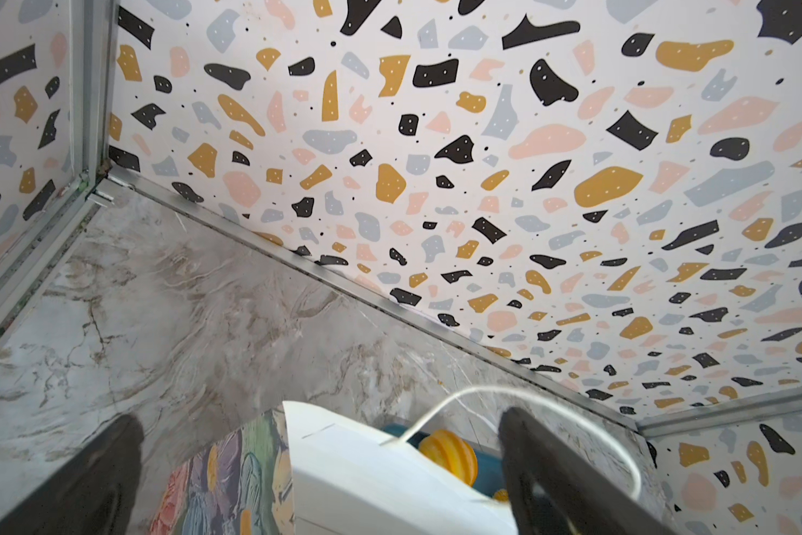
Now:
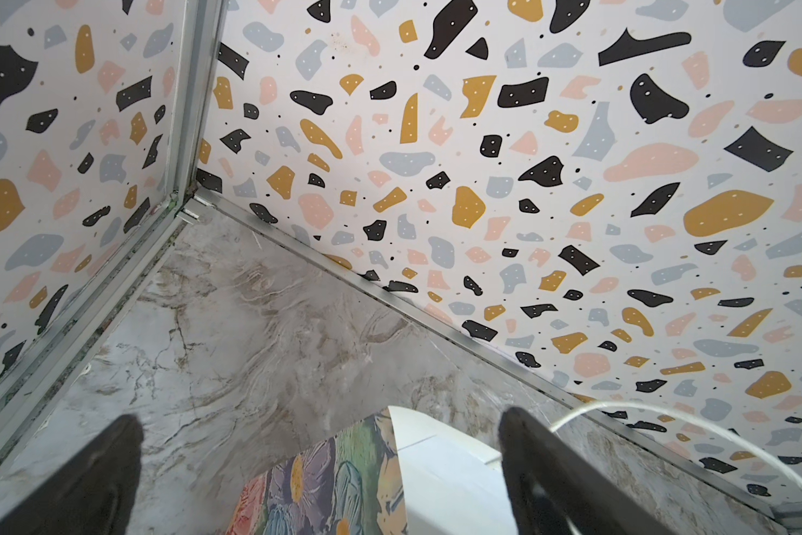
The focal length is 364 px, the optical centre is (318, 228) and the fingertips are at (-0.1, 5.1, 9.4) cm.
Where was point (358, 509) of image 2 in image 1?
[258, 499]
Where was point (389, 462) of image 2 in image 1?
[282, 455]
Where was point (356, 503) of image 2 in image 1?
[256, 493]
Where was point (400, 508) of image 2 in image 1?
[289, 498]
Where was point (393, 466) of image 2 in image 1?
[285, 459]
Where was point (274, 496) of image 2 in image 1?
[194, 484]
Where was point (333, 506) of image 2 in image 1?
[239, 495]
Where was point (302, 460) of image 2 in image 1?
[216, 450]
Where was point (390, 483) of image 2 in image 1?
[282, 475]
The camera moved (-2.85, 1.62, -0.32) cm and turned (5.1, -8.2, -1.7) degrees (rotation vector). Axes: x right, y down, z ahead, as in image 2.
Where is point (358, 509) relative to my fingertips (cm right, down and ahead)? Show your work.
Same point in image 1: (258, 499)
Lens distortion: small
Corrected for the turn = (258, 499) rotated by (-5.1, 8.2, 1.7) degrees = (299, 547)
Disparity in x = 299 − 358 = -59 px
Pixels from centre = 299 − 318 = -19 px
Depth = (focal length × move right − pixels from centre × move ahead) ÷ disparity = (364 × (-2.85) − (-19) × (-0.32)) ÷ (-59) = (-1037.4 − 6.08) ÷ (-59) = -1043.48 ÷ (-59) = 17.7 cm
Right of the camera ≈ 2.0 cm
Down from the camera ≈ 12.7 cm
From the fingertips = (right, down, depth) − fingertips = (2.0, 12.7, 17.7) − (-0.1, 5.1, 9.4) = (2.1, 7.6, 8.3) cm
Is that point where the fingertips would close? no
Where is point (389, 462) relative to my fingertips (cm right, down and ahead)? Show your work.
Same point in image 1: (282, 455)
Lens distortion: small
Corrected for the turn = (282, 455) rotated by (-5.1, 8.2, 1.7) degrees = (326, 501)
Disparity in x = 326 − 389 = -63 px
Pixels from centre = 326 − 318 = 8 px
Depth = (focal length × move right − pixels from centre × move ahead) ÷ disparity = (364 × (-2.85) − 8 × (-0.32)) ÷ (-63) = (-1037.4 − (-2.56)) ÷ (-63) = -1034.84 ÷ (-63) = 16.4 cm
Right of the camera ≈ 3.2 cm
Down from the camera ≈ 9.8 cm
From the fingertips = (right, down, depth) − fingertips = (3.2, 9.8, 16.4) − (-0.1, 5.1, 9.4) = (3.3, 4.7, 7.0) cm
Is that point where the fingertips would close? no
